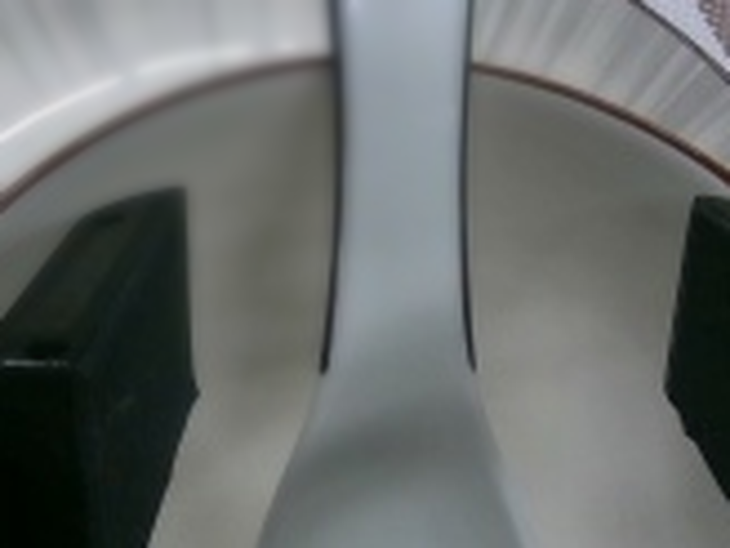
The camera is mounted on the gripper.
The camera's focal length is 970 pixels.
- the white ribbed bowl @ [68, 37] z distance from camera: 16.5 cm
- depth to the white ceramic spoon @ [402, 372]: 10.0 cm
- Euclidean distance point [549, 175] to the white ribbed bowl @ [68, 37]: 9.9 cm
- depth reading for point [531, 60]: 16.9 cm
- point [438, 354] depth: 10.0 cm
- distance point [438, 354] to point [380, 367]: 0.6 cm
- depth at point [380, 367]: 10.0 cm
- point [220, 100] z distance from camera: 9.3 cm
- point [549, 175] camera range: 10.3 cm
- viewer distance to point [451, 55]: 9.1 cm
